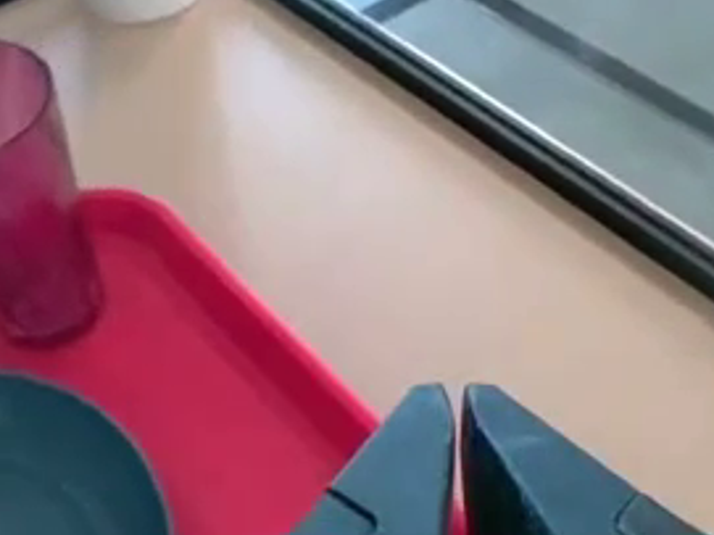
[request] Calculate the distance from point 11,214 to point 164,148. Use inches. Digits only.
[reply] 8.0
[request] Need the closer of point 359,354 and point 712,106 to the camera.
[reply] point 359,354
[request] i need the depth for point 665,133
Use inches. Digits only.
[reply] 70.6
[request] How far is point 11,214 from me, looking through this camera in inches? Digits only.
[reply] 16.0
